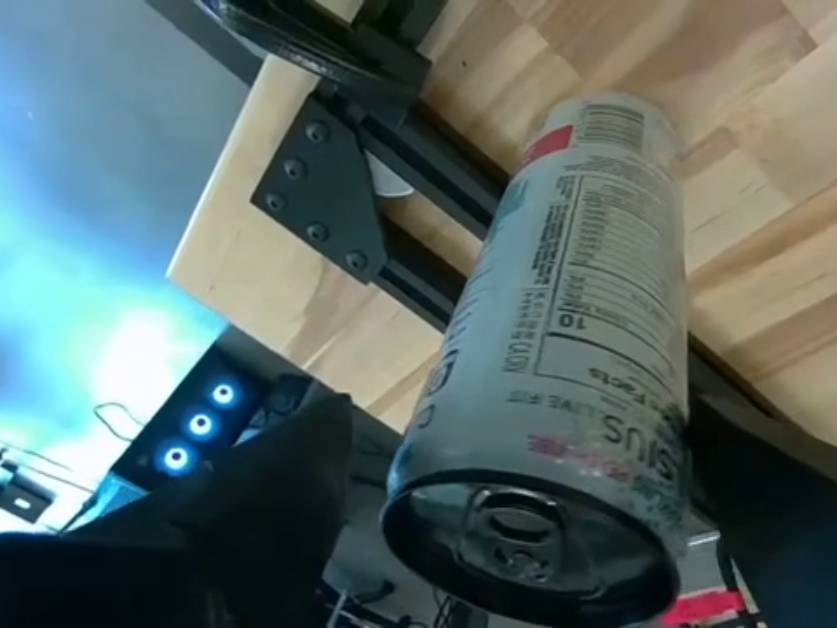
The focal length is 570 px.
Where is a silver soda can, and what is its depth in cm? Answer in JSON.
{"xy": [581, 332], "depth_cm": 10.9}
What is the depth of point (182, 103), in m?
1.303
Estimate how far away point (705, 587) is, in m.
0.342
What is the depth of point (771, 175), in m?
0.202
